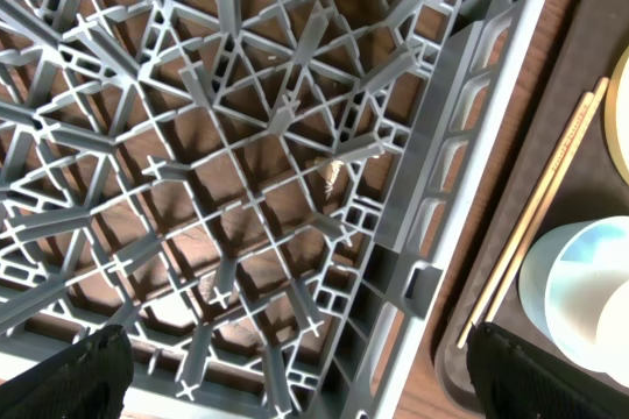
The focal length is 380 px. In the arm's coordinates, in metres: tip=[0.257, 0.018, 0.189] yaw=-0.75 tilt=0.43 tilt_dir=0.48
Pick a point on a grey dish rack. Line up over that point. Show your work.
Grey dish rack: at (409, 221)
Going straight down, the gripper lands at: (255, 240)
Error right in the picture ≈ 0.099 m
Error up in the picture ≈ 0.020 m
Picture right, in the arm's axes = (cos(yaw), sin(yaw)) = (cos(-0.75), sin(-0.75)) = (0.732, -0.682)
Picture up, in the arm's axes = (-sin(yaw), cos(yaw)) = (0.682, 0.732)
Move = error right × picture right + error up × picture up = 0.099 × (0.732, -0.682) + 0.020 × (0.682, 0.732) = (0.086, -0.053) m
Target = tip + move = (0.257, 0.018) + (0.086, -0.053) = (0.343, -0.035) m
Length of the move = √(0.086² + (-0.053)²) = 0.101 m
Lined up before the move (within 0.02 m)? 0.101 ≥ 0.02, so no
